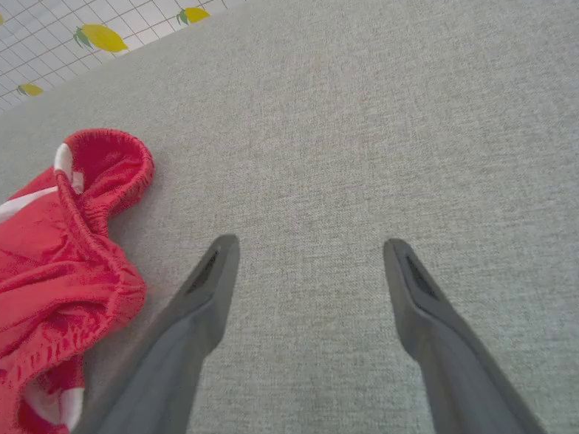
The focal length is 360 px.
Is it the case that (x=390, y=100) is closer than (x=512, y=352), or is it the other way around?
(x=512, y=352)

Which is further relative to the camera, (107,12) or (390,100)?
(107,12)

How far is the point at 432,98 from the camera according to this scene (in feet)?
0.552

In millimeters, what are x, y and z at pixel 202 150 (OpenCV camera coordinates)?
(-50, -39, 214)

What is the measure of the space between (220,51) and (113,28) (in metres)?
0.695

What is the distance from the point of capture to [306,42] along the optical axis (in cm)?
23.0

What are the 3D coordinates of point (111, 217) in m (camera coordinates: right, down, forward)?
(-0.103, 0.000, 0.215)

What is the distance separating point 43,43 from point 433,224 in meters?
1.032

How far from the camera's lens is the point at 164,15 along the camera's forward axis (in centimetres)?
76.8

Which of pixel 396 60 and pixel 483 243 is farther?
pixel 396 60

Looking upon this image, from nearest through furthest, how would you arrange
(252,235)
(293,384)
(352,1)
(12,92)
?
(293,384) < (252,235) < (352,1) < (12,92)

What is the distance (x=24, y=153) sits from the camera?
0.321m

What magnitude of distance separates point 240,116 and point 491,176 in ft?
0.456

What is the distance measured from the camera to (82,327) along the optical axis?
155mm

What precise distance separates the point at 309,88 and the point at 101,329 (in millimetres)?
157

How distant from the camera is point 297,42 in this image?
0.765 feet

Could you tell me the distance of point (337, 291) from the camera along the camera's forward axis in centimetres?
14.2

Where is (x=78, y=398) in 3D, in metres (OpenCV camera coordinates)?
(-0.093, 0.081, 0.163)

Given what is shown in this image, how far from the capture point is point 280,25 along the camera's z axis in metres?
0.255

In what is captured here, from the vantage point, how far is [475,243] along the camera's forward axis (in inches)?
5.12

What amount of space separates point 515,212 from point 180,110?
20.6cm

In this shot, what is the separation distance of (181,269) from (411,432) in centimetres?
11.8

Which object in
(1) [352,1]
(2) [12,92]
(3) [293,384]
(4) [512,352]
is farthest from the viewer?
(2) [12,92]
